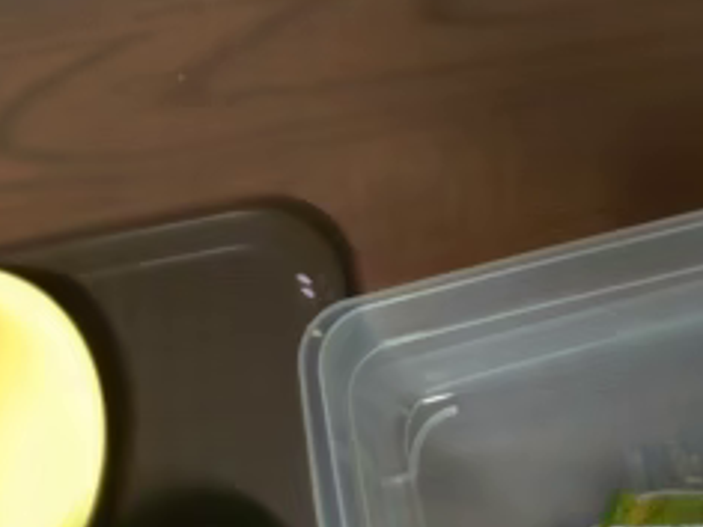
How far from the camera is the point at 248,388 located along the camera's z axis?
42.6cm

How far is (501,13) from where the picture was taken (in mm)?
470

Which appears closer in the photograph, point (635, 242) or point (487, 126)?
point (635, 242)

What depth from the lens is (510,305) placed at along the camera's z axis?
34.7cm

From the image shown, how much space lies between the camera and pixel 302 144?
1.533 ft

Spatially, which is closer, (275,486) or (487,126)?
(275,486)

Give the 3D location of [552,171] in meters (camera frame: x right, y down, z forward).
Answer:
(0.089, -0.041, 0.434)

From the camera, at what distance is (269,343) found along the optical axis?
43.1cm

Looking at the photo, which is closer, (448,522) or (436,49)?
(448,522)

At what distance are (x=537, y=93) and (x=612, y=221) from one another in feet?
0.239

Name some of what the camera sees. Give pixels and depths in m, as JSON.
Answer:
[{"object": "tub", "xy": [573, 382], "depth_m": 0.389}]

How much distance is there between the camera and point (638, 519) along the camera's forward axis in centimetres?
34.5

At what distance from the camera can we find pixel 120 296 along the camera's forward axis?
1.499ft

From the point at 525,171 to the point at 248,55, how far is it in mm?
157

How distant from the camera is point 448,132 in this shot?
452mm

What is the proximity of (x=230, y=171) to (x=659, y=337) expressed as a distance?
0.214 m

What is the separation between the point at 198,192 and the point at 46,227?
3.20 inches

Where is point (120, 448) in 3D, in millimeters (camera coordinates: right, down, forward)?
(-103, 82, 429)
